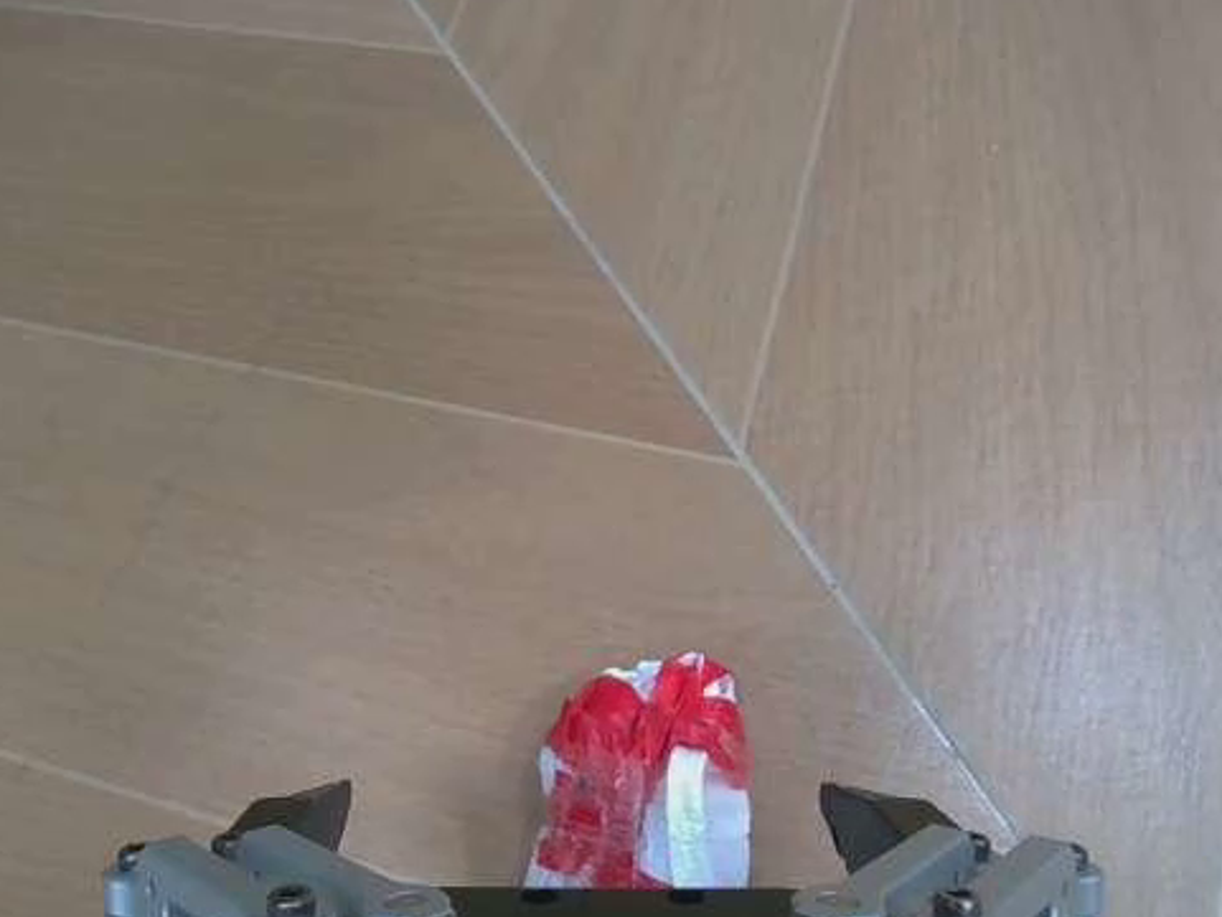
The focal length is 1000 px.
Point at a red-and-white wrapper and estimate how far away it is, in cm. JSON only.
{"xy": [644, 763], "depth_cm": 23.4}
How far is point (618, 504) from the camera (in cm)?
29.4
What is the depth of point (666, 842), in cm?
22.3
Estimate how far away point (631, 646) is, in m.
0.279
